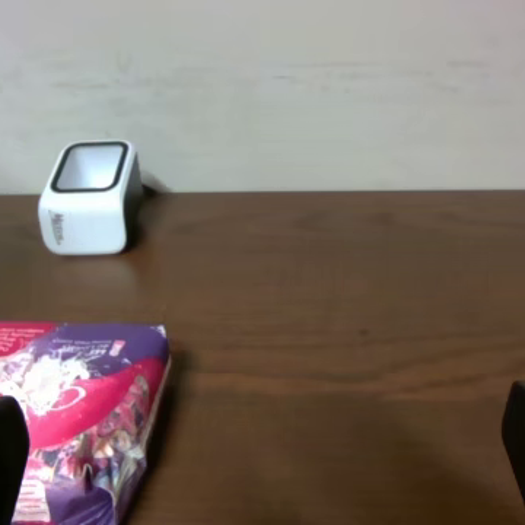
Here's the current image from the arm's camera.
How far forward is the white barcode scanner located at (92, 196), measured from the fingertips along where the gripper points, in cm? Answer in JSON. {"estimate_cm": 38.1}
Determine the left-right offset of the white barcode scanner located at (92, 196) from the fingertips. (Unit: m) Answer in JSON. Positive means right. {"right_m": -0.165}
